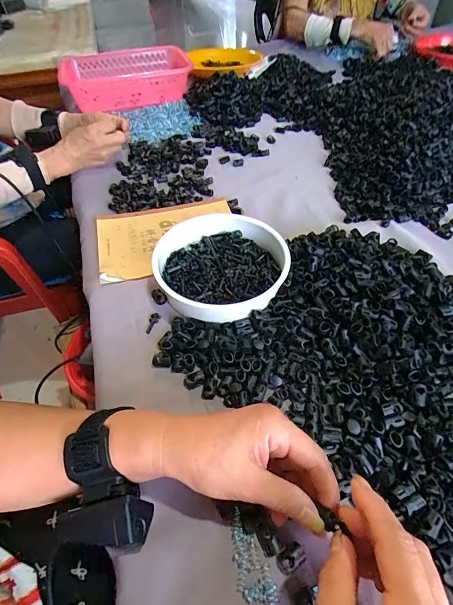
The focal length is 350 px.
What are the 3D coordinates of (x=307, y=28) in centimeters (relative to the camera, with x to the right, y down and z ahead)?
(22.4, -76.2, 96.1)

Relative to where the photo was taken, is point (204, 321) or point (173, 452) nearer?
point (173, 452)

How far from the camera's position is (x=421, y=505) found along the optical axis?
27.0 cm

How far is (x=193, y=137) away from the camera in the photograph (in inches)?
28.34

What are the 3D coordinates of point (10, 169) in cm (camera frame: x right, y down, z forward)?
(-35.4, -21.8, 56.5)

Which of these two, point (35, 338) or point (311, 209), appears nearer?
point (311, 209)

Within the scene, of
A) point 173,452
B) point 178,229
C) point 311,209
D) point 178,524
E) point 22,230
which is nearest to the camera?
point 173,452

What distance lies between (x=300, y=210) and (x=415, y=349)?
0.308 metres

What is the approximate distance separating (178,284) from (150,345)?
0.085 meters

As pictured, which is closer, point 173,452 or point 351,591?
point 351,591

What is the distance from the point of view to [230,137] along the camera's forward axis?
0.709 m

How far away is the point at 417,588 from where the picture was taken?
16.6 centimetres

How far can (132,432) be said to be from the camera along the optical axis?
261mm

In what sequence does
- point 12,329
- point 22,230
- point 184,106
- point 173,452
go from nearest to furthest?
point 173,452 < point 22,230 < point 184,106 < point 12,329

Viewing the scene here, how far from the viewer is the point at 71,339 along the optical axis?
2.390 ft

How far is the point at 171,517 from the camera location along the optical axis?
280 millimetres

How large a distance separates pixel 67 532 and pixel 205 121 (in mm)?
745

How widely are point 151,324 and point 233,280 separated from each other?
0.113 m

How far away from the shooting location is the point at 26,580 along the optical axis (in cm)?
29.7

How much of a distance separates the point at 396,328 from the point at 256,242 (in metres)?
0.208

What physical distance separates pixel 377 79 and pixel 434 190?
13.79 inches

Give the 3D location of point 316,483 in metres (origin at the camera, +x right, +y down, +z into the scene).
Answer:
(0.064, 0.129, 0.245)

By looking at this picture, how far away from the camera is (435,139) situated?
593mm
